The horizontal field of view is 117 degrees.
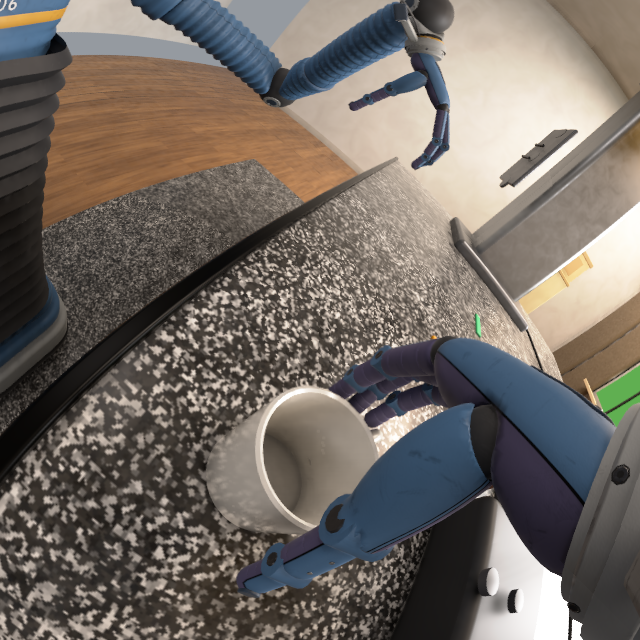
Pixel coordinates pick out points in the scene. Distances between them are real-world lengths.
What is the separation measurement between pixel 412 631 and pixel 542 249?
1.381 m

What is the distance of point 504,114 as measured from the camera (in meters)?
2.952

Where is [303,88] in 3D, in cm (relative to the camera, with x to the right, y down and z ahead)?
(-3.8, -53.7, 58.9)

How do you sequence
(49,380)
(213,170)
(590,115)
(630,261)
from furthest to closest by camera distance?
1. (630,261)
2. (590,115)
3. (213,170)
4. (49,380)

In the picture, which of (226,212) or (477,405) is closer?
(477,405)

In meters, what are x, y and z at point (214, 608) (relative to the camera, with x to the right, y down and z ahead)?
(-0.068, 0.186, 0.133)

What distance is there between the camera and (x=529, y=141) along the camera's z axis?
300.8cm

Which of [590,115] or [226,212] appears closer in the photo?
[226,212]

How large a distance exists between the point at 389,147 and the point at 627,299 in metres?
4.572

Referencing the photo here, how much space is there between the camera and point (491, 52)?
252.8cm

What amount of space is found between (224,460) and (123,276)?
4.010ft

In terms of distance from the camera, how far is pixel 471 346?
0.106 m

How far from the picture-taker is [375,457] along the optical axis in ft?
0.592

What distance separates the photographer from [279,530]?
144 mm

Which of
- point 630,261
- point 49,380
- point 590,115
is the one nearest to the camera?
point 49,380

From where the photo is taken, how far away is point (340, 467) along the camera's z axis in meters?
0.200

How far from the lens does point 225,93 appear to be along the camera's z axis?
301.1cm

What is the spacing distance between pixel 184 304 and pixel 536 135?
183.56 inches

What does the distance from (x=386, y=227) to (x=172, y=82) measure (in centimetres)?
331.9

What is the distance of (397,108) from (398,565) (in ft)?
14.810

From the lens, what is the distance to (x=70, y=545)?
105mm

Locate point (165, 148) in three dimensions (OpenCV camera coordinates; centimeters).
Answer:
(-105.0, -116.5, 172.9)

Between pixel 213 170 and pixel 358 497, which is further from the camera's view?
pixel 213 170
